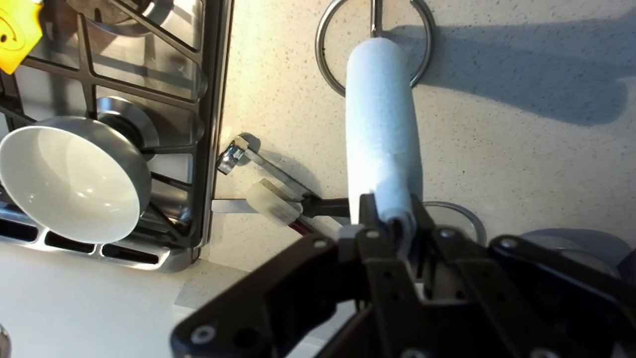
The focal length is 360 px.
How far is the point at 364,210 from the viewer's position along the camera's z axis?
15.2 centimetres

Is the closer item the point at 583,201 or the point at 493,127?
the point at 493,127

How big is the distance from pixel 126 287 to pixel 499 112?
617 mm

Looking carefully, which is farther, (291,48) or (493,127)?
(493,127)

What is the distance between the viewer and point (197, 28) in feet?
1.432

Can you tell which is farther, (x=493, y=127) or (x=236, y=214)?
(x=236, y=214)

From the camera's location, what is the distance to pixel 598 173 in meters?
0.497

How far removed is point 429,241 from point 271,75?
0.383 m

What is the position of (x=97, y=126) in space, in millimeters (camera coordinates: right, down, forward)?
(-274, -67, 449)

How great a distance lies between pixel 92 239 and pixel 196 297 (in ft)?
0.612

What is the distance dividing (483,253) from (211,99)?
1.363 feet

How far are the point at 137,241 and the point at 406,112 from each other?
21.16 inches

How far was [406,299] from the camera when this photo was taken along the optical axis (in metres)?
0.088

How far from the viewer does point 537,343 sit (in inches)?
2.82

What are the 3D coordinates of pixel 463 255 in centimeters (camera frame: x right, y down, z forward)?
(4.5, 2.3, 11.4)

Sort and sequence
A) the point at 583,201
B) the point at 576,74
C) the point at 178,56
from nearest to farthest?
the point at 576,74 < the point at 178,56 < the point at 583,201

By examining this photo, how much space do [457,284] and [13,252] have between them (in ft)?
2.388

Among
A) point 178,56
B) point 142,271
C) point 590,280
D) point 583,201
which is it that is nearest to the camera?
point 590,280

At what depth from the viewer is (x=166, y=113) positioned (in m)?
0.535

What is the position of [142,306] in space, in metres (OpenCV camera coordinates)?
(-0.282, 0.200, 0.579)

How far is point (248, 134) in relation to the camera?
0.513 m

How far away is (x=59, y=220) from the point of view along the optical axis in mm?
504

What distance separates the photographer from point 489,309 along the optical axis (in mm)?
84
